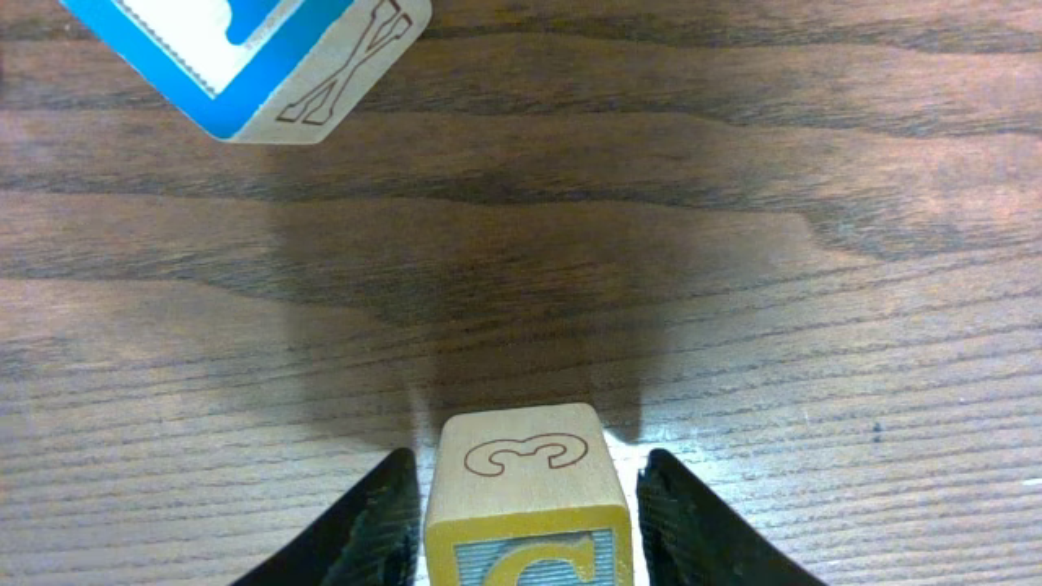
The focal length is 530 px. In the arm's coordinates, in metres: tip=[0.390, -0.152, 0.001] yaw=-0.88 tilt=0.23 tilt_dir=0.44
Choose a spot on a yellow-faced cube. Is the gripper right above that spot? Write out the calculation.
Yellow-faced cube: at (526, 507)
Spot straight below the gripper: (518, 481)
Error right in the image ≈ 0.001 m
Error up in the image ≈ 0.009 m, ignoring height (the point only appears below the landing spot because of the viewpoint)
Image right, in the arm's axes = (cos(yaw), sin(yaw)) = (cos(-0.88), sin(-0.88)) = (0.637, -0.771)
Image up, in the arm's axes = (-sin(yaw), cos(yaw)) = (0.771, 0.637)
Move = error right × image right + error up × image up = 0.001 × (0.637, -0.771) + 0.009 × (0.771, 0.637) = (0.008, 0.005) m
Goal = tip + move = (0.390, -0.152) + (0.008, 0.005) = (0.398, -0.147) m
Length of the move = √(0.008² + 0.005²) = 0.009 m
Lined up (within 0.02 m)? 0.009 < 0.02, so yes
